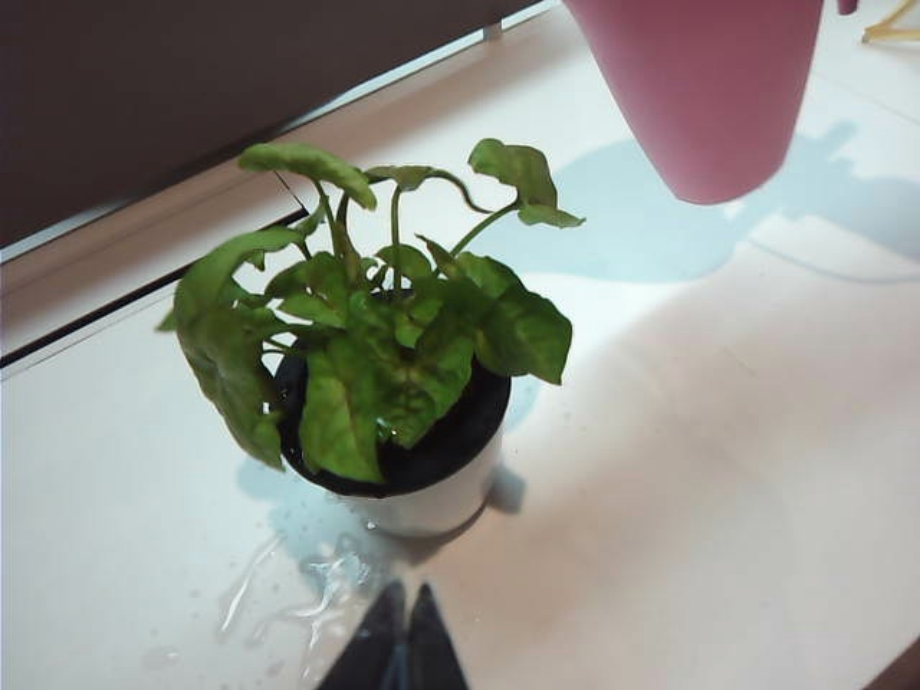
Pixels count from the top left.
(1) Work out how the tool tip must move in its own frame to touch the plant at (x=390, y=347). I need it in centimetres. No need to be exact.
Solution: left 3 cm; down 5 cm; forward 17 cm
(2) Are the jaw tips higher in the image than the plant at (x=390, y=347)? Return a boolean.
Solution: false
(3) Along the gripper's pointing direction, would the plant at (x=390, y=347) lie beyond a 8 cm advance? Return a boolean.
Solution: true
